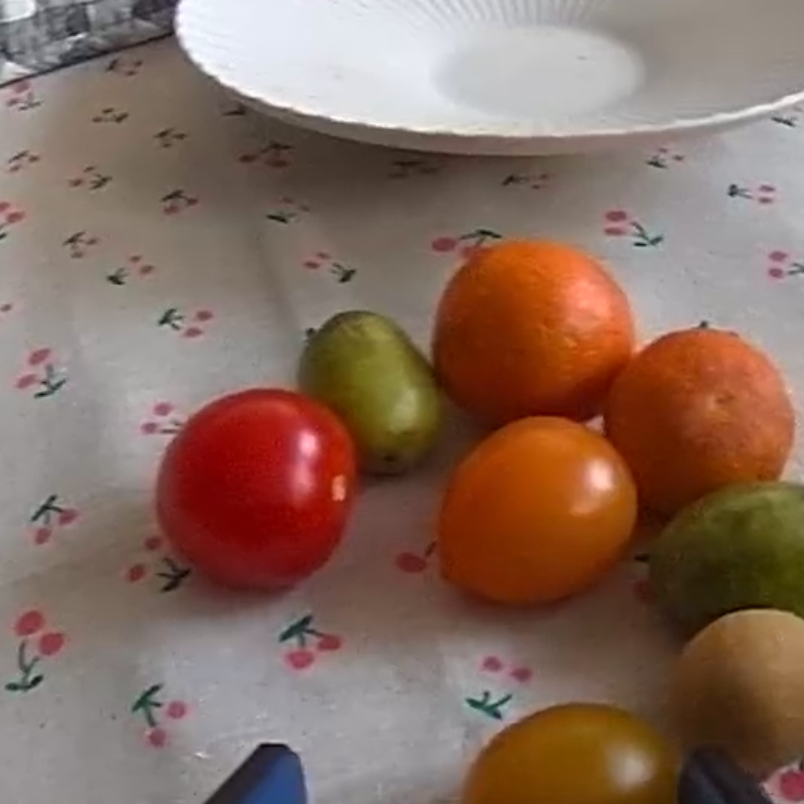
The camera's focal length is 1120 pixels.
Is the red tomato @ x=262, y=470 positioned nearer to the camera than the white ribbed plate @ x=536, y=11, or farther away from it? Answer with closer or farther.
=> closer
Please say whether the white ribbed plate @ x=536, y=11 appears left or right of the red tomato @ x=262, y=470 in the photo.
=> right
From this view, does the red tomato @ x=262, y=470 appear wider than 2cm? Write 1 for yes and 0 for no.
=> 1
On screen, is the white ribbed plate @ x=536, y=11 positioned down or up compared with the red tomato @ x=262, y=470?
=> up
